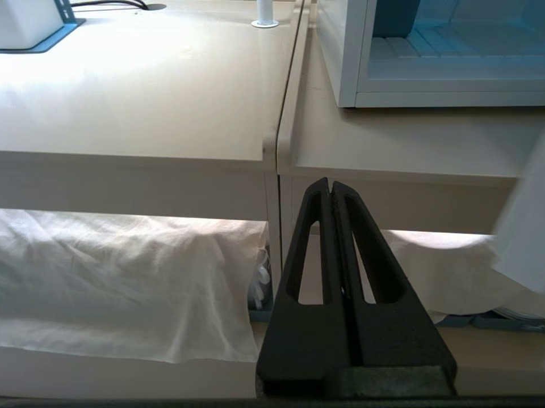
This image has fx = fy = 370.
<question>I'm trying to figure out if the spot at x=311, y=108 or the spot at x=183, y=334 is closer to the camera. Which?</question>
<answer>the spot at x=311, y=108</answer>
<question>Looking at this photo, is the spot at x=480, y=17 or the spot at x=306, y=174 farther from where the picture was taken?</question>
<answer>the spot at x=480, y=17</answer>
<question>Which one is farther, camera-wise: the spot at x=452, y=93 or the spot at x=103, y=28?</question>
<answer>the spot at x=103, y=28</answer>
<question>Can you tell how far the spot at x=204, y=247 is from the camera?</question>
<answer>28.2 inches</answer>
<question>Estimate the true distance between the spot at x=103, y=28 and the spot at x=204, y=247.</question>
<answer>19.4 inches</answer>
